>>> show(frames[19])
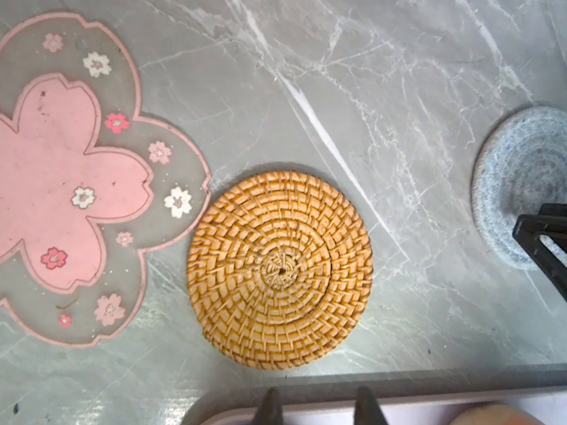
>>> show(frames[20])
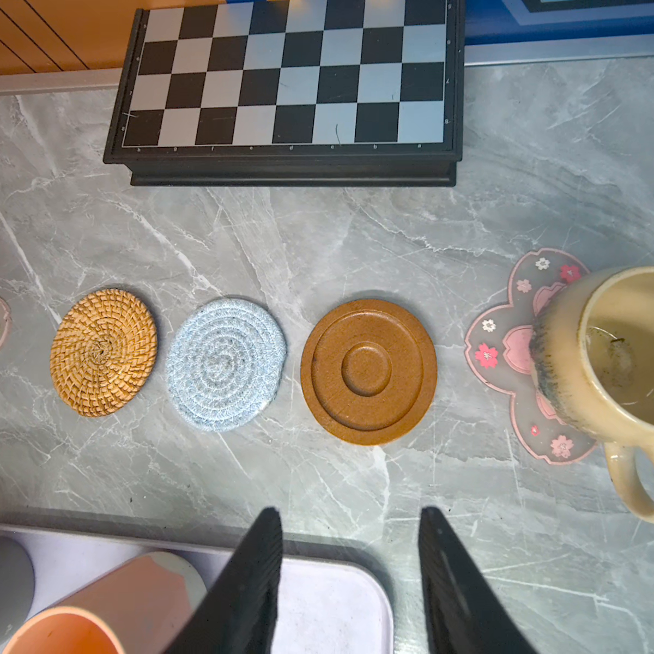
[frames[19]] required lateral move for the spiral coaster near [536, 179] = right
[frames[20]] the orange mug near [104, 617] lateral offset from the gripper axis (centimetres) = left 13.2
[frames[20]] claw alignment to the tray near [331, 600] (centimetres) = left 1.1 and down 20.9
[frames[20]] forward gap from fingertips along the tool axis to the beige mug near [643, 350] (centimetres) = 15.7
